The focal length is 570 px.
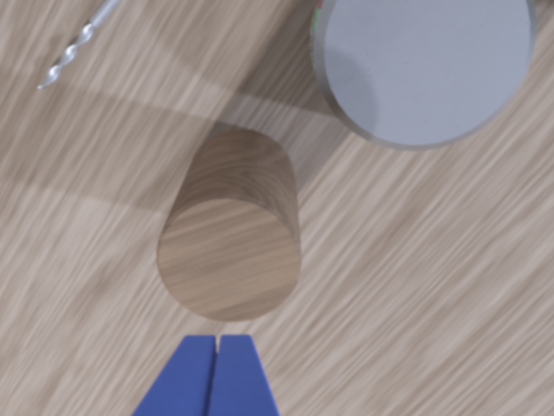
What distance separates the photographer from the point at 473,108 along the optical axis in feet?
0.748

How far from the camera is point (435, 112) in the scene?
0.229 meters

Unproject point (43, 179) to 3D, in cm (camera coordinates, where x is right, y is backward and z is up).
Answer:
(-11.6, -27.8, 1.4)

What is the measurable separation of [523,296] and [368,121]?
142 mm

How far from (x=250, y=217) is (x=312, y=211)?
92 mm

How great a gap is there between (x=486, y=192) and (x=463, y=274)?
0.149 feet

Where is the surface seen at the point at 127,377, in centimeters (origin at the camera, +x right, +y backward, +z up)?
(-8.6, -32.7, -9.7)

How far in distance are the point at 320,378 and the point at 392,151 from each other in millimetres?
138

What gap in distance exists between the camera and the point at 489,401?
332mm

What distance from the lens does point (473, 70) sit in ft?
0.728

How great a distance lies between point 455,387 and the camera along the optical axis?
1.077 ft

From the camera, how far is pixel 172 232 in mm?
199

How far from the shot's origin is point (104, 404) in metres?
0.336

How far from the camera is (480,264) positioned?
29.6 cm
